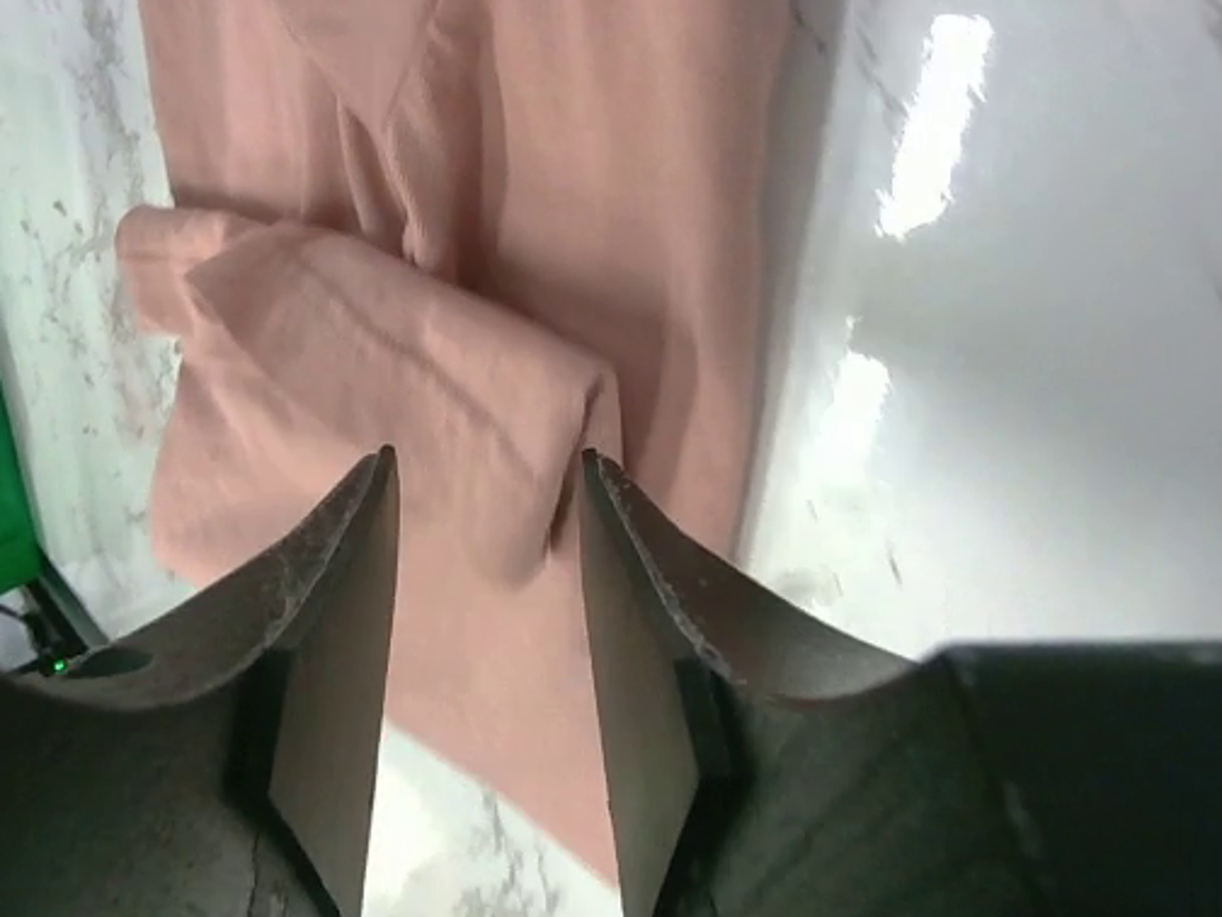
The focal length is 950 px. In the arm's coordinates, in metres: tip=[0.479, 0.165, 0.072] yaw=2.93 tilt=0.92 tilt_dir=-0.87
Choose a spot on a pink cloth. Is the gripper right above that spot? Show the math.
Pink cloth: pixel (469, 15)
Spot straight below the gripper: (617, 418)
Error right in the picture: about -0.050 m
Error up in the picture: about 0.067 m
Picture right, in the arm's axes = (cos(yaw), sin(yaw)) = (cos(2.93), sin(2.93)) = (-0.978, 0.210)
Picture up, in the arm's axes = (-sin(yaw), cos(yaw)) = (-0.210, -0.978)
Move = error right * picture right + error up * picture up = -0.050 * (-0.978, 0.210) + 0.067 * (-0.210, -0.978) = (0.035, -0.076) m
Target = tip + move = (0.479, 0.165) + (0.035, -0.076) = (0.514, 0.089) m
Length of the move = sqrt(0.035^2 + (-0.076)^2) = 0.084 m
Lined up (within 0.02 m)? 0.084 >= 0.02, so no
